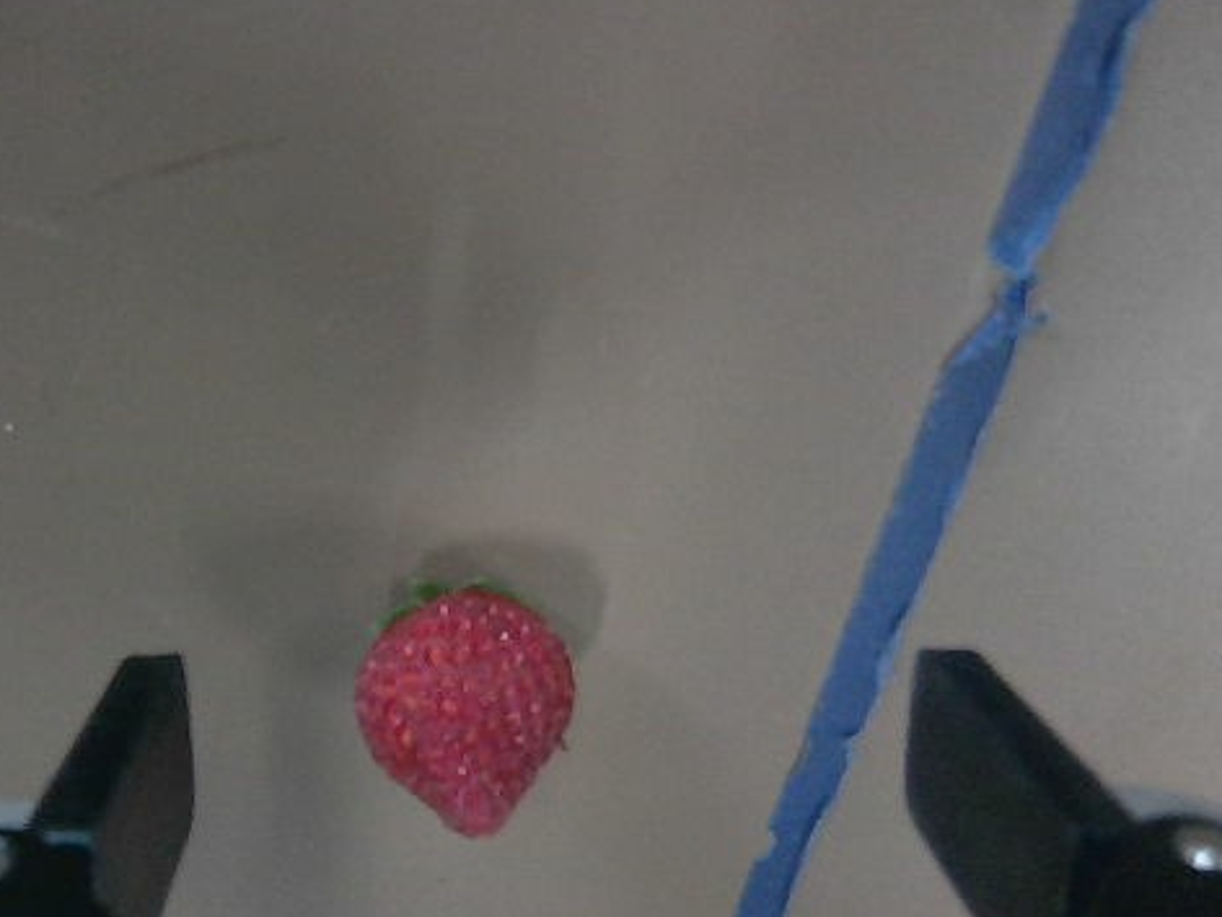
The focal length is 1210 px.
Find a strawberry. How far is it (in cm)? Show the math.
Position in the image: (464, 679)
Endpoints: (401, 783), (531, 609)
Size in the image = √((531 - 401)² + (783 - 609)²) = 217 px
True size ≈ 3.0 cm
Depth = focal length · true size / size in the image = 1210 · 3.0 / 217 = 16.7 cm
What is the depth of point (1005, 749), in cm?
12.0
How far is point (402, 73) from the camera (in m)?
0.146
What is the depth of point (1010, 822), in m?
0.118
